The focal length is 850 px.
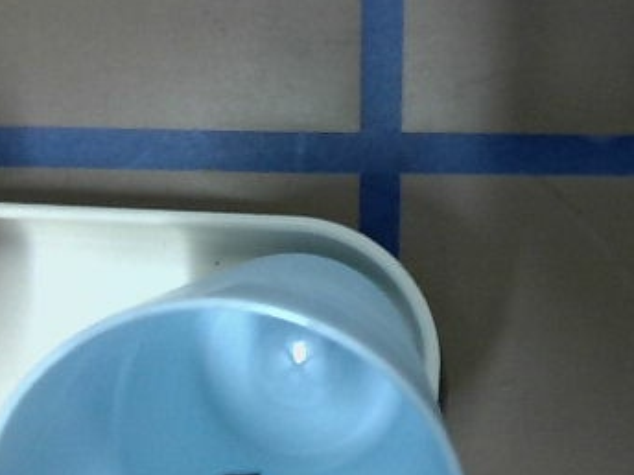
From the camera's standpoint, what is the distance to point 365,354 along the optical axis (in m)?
0.12

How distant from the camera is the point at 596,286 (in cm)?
20.4

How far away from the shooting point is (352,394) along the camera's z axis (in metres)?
0.21

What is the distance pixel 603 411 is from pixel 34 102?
159mm

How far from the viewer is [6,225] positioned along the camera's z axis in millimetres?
217

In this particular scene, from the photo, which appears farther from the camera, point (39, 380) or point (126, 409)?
point (126, 409)

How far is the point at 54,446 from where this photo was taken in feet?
0.51

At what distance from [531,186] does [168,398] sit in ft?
0.32

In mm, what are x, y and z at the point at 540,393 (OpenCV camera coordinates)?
(56, 39, 211)

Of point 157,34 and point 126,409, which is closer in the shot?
point 126,409

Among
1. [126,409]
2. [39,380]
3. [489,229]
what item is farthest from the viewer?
[489,229]

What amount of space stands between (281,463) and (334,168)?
0.243 feet

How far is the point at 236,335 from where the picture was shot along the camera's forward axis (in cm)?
21.4

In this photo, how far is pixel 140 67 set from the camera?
208mm

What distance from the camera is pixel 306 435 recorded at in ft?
0.71

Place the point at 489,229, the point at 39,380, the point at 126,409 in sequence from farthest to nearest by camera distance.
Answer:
the point at 489,229 > the point at 126,409 > the point at 39,380

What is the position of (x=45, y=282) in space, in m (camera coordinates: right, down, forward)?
(-0.066, 0.011, 0.219)

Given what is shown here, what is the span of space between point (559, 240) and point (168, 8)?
4.27 inches

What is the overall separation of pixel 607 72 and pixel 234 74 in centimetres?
8.8

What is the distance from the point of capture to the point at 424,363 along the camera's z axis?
0.653 feet

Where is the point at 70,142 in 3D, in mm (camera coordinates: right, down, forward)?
(-59, -23, 213)

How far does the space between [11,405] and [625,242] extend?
13.9cm

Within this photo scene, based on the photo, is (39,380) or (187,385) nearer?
(39,380)
